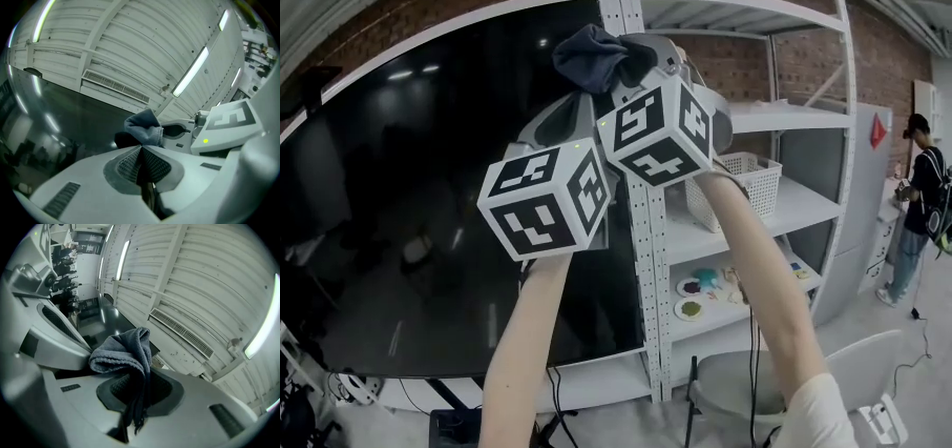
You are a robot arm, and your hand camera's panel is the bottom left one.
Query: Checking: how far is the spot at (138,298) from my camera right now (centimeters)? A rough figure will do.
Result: approx. 170cm
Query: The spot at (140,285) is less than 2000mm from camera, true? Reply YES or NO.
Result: YES
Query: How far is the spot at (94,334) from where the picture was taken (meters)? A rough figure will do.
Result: approx. 0.14m
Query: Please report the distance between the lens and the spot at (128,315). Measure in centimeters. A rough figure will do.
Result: approx. 227cm
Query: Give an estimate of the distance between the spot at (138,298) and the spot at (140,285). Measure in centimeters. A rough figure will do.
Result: approx. 44cm
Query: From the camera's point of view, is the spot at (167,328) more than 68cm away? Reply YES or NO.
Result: YES
